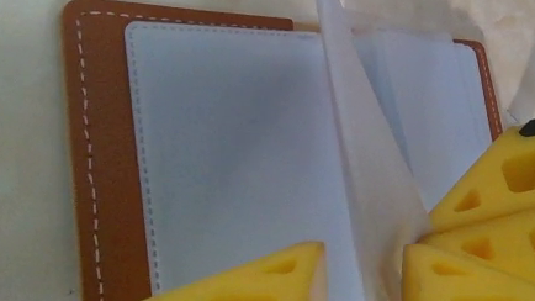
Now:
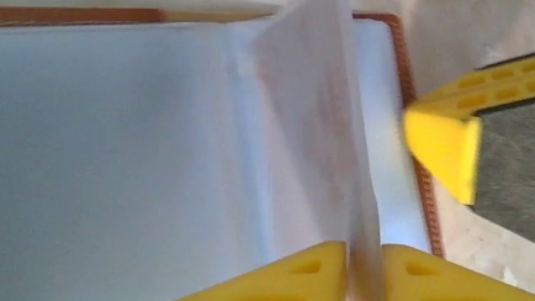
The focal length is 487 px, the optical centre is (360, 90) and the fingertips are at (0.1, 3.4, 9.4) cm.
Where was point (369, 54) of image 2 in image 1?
[454, 78]
